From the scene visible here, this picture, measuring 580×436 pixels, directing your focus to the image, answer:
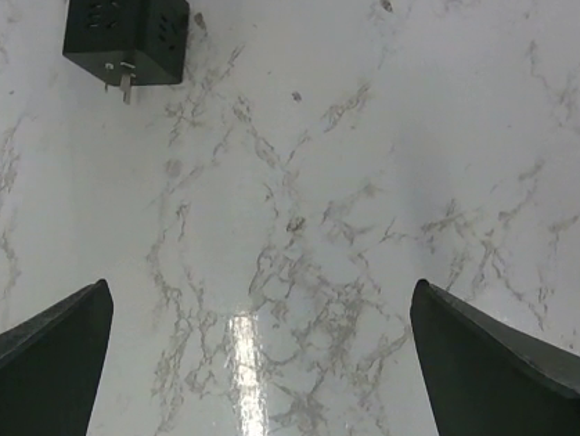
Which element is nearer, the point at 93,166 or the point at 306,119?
the point at 306,119

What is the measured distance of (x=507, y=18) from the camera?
32.5 cm

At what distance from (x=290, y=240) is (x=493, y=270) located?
0.120 m

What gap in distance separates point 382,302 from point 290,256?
6.3 cm

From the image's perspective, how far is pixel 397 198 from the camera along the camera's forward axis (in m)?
0.327

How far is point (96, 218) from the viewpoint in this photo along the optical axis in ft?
1.245

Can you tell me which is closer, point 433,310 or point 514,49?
point 433,310

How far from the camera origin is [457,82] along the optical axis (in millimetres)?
327

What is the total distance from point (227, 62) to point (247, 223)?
0.368ft

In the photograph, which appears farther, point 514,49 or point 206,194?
point 206,194

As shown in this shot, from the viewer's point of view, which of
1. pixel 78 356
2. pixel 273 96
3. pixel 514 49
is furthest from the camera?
pixel 273 96

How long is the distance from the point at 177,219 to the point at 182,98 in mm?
85

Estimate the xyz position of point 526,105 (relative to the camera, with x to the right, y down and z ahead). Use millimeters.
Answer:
(135, -64, 315)

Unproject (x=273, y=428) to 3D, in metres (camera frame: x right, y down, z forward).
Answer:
(-0.010, 0.128, 0.327)

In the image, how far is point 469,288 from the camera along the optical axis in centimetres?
30.9

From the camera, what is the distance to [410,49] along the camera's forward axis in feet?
1.107

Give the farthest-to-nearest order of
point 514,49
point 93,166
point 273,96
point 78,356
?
point 93,166 → point 273,96 → point 514,49 → point 78,356

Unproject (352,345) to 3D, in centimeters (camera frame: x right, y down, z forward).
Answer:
(3.7, 7.5, 32.2)

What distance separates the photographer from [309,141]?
346 mm

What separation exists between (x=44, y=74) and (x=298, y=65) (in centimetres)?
20.2

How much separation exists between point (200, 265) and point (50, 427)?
248 mm

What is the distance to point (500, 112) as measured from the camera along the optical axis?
318mm

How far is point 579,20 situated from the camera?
314 mm
